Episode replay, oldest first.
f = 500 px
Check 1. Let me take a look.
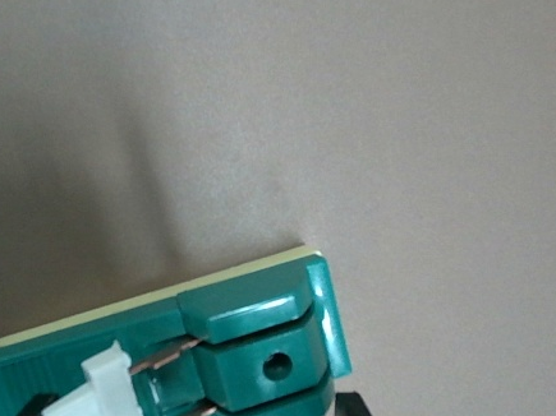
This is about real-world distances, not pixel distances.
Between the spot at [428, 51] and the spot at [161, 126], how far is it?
Just about 10.7 centimetres.
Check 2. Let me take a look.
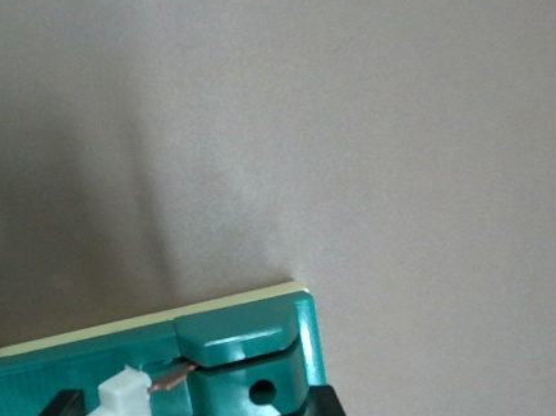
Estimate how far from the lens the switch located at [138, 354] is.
The switch located at [138, 354] sits about 15.8 centimetres away.
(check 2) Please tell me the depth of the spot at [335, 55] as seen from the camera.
20.7 centimetres or so.
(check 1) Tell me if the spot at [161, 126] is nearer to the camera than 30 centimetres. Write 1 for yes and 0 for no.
1
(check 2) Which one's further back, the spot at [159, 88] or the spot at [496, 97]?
The spot at [496, 97] is further away.
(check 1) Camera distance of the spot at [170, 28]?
Close to 17.4 centimetres.
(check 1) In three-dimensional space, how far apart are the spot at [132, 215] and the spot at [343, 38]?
About 10.2 centimetres apart.
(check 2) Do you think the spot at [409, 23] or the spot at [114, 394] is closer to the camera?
The closer one is the spot at [114, 394].
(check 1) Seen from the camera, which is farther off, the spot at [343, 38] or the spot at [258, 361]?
That would be the spot at [343, 38].
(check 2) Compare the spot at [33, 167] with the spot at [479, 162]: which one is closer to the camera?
The spot at [33, 167] is in front.
